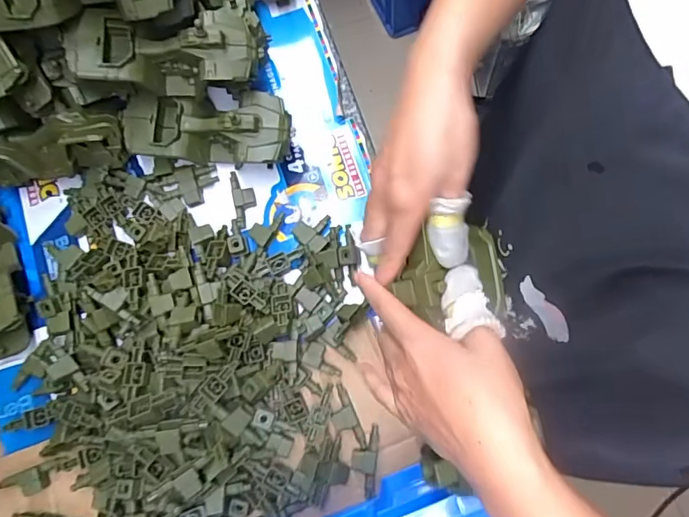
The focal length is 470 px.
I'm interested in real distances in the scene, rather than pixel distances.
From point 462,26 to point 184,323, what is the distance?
36.9 cm

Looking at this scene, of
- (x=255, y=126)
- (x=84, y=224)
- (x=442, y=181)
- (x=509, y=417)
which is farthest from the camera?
(x=84, y=224)

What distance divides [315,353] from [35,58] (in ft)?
1.335

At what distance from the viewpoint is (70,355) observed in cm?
50.7

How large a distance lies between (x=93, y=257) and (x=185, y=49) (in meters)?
0.247

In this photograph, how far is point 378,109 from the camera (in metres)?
1.328

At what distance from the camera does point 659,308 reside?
17.5cm

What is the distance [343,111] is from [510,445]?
0.439 m

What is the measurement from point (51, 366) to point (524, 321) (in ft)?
1.547

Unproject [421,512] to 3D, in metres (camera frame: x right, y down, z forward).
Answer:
(0.058, 0.191, 0.348)

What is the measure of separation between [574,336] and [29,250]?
0.587 m

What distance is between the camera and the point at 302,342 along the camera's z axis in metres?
0.498

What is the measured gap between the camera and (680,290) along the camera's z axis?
0.547 feet

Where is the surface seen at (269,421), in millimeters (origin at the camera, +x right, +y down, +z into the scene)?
(-74, 162, 469)

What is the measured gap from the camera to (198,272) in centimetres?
50.6

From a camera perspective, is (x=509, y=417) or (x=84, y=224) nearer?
(x=509, y=417)

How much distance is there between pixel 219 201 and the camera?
0.563 metres

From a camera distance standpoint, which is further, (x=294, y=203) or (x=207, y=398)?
(x=294, y=203)

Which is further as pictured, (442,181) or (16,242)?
(16,242)

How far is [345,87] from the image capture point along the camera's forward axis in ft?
1.900

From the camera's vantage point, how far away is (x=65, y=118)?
0.518 meters

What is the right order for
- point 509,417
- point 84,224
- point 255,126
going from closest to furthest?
point 509,417 < point 255,126 < point 84,224

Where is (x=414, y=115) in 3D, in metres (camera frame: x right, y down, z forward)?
(0.041, -0.083, 0.267)
